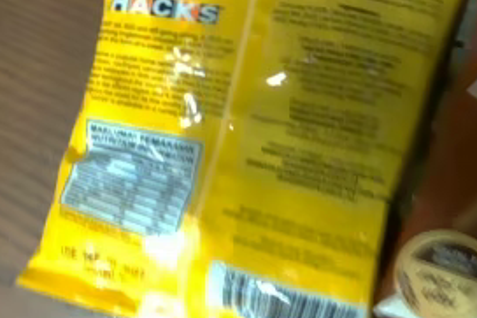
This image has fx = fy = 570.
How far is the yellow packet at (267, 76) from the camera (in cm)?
16.6
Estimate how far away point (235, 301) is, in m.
0.162
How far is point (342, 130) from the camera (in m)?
0.149
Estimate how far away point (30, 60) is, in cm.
20.8
